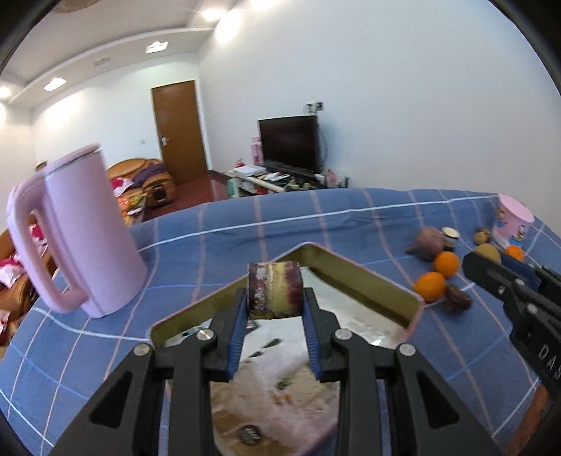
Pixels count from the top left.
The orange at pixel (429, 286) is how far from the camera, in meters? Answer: 0.19 m
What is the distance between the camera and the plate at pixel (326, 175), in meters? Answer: Not in frame
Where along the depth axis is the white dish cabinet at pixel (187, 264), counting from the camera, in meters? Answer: No white dish cabinet in this image
